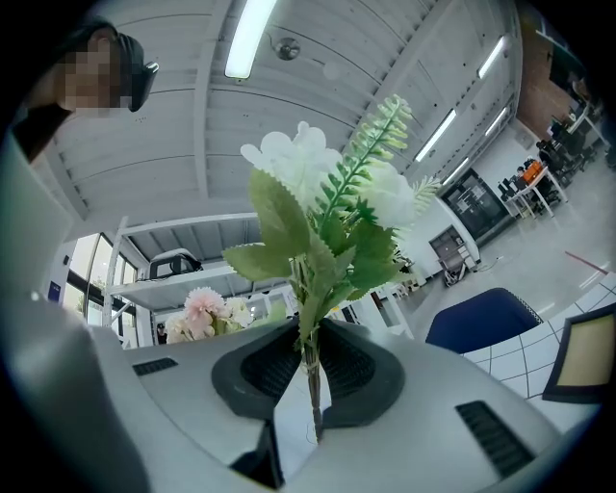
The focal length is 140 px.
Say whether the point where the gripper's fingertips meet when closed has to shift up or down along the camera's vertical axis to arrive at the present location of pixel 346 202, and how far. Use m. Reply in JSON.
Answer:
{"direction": "up", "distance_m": 0.084}

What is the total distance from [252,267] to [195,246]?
1403 mm

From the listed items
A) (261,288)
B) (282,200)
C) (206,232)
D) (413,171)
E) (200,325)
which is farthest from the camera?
(413,171)

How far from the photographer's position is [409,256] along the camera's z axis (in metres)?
4.15

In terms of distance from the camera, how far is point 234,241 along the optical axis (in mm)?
1259

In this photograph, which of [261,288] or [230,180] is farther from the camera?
[230,180]

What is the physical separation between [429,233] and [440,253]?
2.217 ft

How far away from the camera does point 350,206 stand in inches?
3.79

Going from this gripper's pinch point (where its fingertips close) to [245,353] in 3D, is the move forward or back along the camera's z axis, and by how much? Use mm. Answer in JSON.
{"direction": "back", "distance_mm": 50}

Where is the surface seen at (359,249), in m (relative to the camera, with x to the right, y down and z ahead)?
(0.034, 0.002, 0.099)

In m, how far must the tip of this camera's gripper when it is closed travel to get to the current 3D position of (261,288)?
1.35

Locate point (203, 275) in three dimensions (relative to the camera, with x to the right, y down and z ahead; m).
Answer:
(-0.619, 0.162, 0.712)

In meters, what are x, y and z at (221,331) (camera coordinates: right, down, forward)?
(-0.136, 0.128, 0.181)

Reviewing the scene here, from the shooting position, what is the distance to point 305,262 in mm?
96

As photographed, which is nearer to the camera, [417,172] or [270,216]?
[270,216]

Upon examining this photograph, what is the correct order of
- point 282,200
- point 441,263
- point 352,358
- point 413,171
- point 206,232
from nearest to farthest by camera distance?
point 352,358
point 282,200
point 206,232
point 413,171
point 441,263

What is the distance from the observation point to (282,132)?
147.1 centimetres

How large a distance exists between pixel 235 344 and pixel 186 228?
123.6cm

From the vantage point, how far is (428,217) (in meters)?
3.65

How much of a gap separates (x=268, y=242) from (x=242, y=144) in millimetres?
1952

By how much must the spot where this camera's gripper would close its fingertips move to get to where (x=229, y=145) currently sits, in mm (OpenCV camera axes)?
(-941, -1236, 1238)

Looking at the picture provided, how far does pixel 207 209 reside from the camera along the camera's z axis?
1.77 metres

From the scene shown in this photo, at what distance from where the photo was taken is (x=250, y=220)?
1128 millimetres

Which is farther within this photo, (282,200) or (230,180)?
(230,180)

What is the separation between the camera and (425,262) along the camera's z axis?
3.74m

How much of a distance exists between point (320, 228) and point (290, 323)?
6.9cm

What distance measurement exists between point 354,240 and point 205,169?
193.1cm
